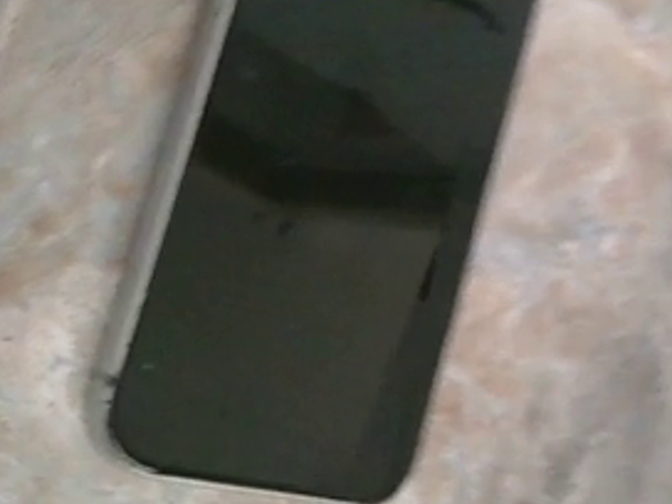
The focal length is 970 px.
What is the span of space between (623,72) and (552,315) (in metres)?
0.07

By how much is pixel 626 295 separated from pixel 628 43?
6.8cm

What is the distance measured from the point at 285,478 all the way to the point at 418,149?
0.229 ft

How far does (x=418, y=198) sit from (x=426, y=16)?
1.46 inches

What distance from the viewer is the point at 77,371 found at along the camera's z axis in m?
0.17

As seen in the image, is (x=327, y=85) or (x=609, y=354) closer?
(x=327, y=85)

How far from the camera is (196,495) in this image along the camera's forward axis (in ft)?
0.60

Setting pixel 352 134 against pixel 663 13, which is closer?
pixel 352 134

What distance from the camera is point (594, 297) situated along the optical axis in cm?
24.9

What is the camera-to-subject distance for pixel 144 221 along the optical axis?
0.17 meters

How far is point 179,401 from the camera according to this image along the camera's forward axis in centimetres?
17.2

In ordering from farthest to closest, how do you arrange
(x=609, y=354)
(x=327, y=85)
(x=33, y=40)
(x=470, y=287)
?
1. (x=609, y=354)
2. (x=470, y=287)
3. (x=327, y=85)
4. (x=33, y=40)

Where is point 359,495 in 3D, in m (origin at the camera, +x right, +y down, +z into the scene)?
(0.005, 0.049, 0.196)

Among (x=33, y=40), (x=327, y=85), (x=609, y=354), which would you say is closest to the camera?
(x=33, y=40)

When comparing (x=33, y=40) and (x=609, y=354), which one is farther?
(x=609, y=354)

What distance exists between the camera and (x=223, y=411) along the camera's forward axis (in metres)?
0.18

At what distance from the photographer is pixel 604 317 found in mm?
251

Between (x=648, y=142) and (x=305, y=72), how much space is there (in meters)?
0.12

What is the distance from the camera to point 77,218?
167mm

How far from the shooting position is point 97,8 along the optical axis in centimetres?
16.7

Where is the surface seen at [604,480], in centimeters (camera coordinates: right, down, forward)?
(7.3, 6.2, 25.6)

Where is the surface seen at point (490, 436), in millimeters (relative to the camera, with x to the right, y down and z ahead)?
(37, 44, 228)

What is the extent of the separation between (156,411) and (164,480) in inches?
0.68
